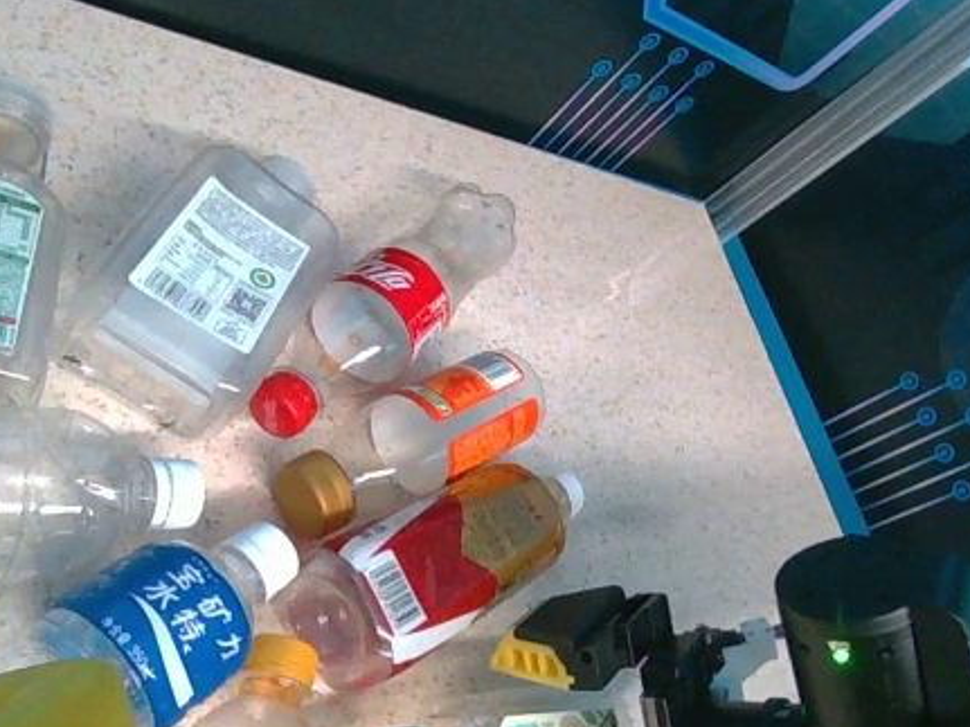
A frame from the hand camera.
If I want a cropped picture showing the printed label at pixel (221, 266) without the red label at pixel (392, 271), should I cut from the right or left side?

right

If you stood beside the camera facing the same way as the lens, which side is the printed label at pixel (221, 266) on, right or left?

left

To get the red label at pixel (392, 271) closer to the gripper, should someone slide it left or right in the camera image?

right

